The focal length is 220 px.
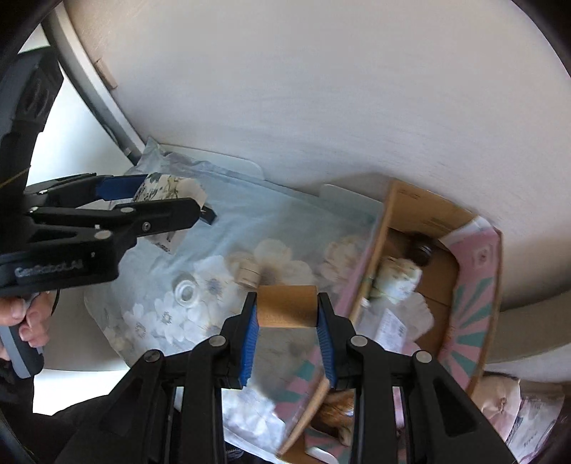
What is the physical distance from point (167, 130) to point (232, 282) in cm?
27.3

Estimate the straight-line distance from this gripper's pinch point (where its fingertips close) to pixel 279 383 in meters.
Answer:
0.154

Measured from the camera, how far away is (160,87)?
0.209 m

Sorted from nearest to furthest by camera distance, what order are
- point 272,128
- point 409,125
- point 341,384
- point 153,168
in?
1. point 341,384
2. point 409,125
3. point 272,128
4. point 153,168

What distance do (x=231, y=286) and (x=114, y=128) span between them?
0.402 meters

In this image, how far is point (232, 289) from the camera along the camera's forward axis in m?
0.267

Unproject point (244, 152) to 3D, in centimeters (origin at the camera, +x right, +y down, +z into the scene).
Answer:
(-6.0, -13.0, 30.4)

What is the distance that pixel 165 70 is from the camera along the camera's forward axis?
18.3cm

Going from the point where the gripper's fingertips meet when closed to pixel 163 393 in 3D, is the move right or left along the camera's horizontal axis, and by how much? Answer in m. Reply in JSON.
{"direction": "left", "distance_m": 0.043}

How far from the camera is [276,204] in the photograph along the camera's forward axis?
0.305m

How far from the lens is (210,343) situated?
0.242 feet

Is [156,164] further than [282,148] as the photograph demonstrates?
Yes

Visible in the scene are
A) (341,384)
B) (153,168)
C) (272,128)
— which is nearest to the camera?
(341,384)

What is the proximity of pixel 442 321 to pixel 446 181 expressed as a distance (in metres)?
0.176

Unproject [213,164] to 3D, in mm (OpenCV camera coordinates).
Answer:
(-122, -129, 342)

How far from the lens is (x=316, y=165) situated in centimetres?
28.0

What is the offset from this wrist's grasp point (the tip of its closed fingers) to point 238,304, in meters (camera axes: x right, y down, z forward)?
(-0.058, 0.044, 0.129)

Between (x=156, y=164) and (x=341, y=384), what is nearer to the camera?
(x=341, y=384)

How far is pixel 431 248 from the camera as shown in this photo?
245 mm

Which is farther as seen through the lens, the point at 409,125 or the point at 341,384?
the point at 409,125

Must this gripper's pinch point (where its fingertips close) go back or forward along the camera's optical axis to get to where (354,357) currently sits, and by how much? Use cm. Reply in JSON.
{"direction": "back", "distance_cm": 5.9}

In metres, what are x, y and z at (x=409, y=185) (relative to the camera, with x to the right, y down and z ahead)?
(0.143, -0.062, 0.215)

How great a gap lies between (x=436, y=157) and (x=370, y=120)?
0.088 m

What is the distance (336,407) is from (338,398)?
0.40 inches

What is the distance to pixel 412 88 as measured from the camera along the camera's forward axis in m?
0.142

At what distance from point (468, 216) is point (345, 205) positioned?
0.175 metres

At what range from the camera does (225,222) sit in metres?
0.302
